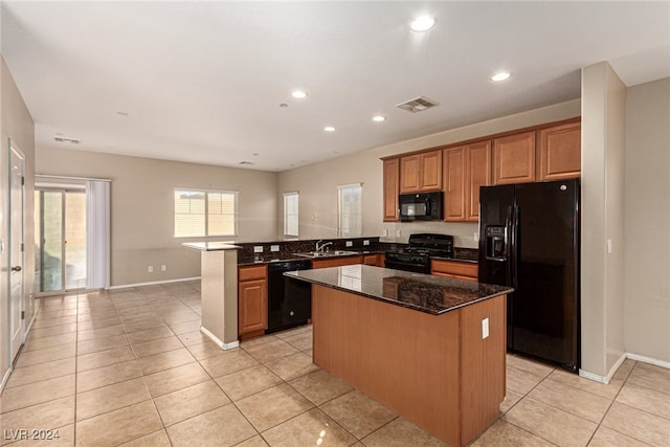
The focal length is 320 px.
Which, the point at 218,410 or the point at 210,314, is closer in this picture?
the point at 218,410

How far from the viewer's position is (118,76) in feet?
9.75

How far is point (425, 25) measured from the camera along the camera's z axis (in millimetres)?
2180

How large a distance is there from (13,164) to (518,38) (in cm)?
447

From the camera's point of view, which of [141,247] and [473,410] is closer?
[473,410]

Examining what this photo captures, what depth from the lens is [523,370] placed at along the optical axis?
2.98 m

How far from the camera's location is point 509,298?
10.7ft

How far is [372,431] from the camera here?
209cm

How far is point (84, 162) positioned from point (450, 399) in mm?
7164

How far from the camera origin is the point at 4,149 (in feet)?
8.98

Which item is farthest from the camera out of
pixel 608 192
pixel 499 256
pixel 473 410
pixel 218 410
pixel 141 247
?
pixel 141 247

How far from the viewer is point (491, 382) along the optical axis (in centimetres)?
213

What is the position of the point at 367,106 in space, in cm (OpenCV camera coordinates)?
(38, -136, 377)

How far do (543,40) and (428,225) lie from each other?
3.07 metres

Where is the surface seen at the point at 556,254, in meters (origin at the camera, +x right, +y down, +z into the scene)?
(2.03, 0.29, 2.97)

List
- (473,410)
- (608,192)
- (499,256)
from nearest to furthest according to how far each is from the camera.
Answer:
(473,410), (608,192), (499,256)

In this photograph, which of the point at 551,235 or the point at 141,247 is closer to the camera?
the point at 551,235

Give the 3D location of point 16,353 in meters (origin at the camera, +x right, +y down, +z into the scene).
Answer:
(-3.14, 1.28, 3.19)

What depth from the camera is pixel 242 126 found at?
4543mm

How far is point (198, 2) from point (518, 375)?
12.3ft

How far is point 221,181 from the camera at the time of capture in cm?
781

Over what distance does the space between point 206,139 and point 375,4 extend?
13.3 feet

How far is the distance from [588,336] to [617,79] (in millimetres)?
2320
